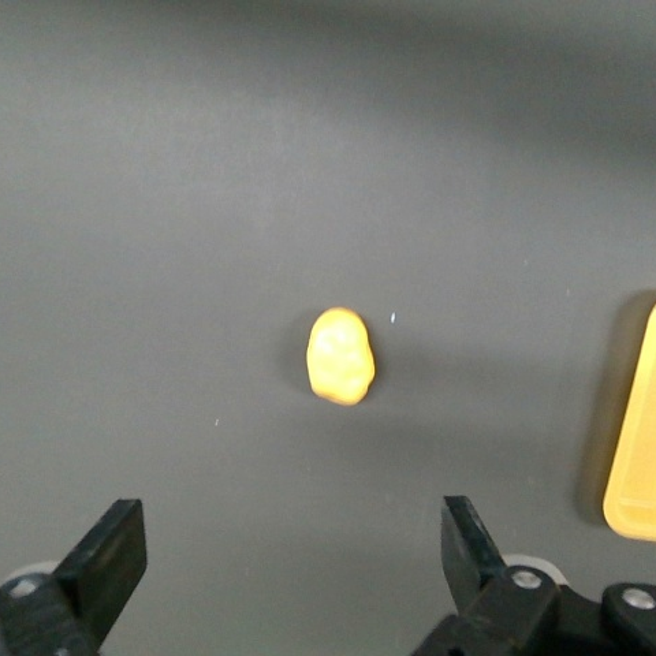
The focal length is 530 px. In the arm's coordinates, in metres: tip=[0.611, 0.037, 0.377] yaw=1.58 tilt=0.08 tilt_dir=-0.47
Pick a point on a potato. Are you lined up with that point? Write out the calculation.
Potato: pixel (340, 354)
Where the gripper would land: (331, 340)
Gap right in the image ~ 0.009 m
Gap up in the image ~ -0.013 m
Image right, in the arm's axes = (cos(yaw), sin(yaw)) = (cos(1.58), sin(1.58)) = (-0.009, 1.000)
Image up, in the arm's axes = (-sin(yaw), cos(yaw)) = (-1.000, -0.009)
Move = gap right * image right + gap up * image up = 0.009 * (-0.009, 1.000) + (-0.013) * (-1.000, -0.009) = (0.013, 0.009) m
New position = tip + move = (0.611, 0.037) + (0.013, 0.009) = (0.624, 0.046) m
Length of the move = sqrt(0.013**2 + 0.009**2) = 0.016 m
Lined up (within 0.02 m)? 0.016 < 0.02, so yes
